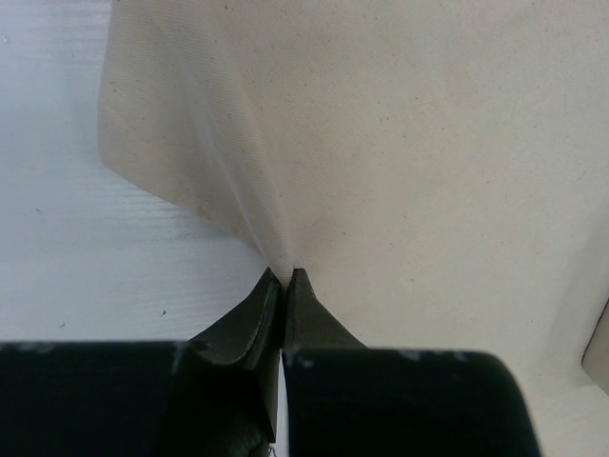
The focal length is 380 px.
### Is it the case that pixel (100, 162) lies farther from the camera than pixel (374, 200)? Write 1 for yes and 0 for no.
0

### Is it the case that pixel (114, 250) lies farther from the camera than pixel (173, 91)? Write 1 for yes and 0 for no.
1

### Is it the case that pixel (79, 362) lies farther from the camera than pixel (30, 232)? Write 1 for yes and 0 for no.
0

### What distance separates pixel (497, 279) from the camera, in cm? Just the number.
21.2

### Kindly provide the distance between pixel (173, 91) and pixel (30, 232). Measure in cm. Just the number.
8.3

